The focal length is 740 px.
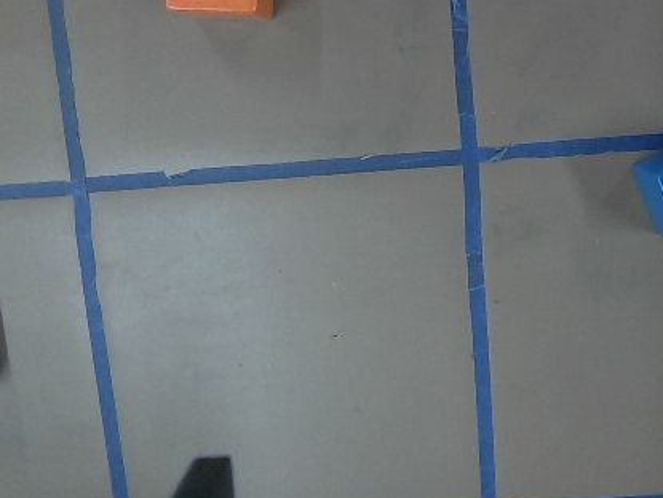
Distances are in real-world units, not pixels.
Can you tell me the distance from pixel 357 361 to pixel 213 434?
0.11 metres

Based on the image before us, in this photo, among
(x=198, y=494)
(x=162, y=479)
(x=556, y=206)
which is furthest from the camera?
(x=162, y=479)

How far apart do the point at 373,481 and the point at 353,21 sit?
30.0 cm

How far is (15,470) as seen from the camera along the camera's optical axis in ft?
1.74

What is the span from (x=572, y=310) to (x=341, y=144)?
182 mm

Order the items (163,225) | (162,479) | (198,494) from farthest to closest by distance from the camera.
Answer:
(162,479)
(163,225)
(198,494)

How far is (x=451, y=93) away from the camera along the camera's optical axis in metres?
0.44

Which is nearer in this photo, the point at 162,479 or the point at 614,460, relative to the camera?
the point at 614,460

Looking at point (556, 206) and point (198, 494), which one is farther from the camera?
point (556, 206)

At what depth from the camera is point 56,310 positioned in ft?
1.65

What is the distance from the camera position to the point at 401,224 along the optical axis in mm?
464

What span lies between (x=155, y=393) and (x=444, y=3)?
1.024ft

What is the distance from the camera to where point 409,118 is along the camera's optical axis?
449 millimetres

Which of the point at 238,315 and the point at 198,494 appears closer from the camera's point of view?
the point at 198,494

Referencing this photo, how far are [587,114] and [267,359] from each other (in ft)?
0.84

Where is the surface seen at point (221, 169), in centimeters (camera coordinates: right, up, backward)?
(-6.9, 5.0, -47.0)

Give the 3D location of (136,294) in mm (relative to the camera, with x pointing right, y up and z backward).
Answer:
(-124, -29, -494)

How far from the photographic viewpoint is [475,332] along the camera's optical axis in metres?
0.47

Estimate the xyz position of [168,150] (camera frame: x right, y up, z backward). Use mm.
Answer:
(-101, 62, -471)

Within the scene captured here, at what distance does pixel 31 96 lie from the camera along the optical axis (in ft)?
1.55

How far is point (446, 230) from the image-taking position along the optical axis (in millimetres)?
462

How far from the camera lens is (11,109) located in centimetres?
47.6

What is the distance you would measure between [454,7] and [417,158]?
0.310 feet
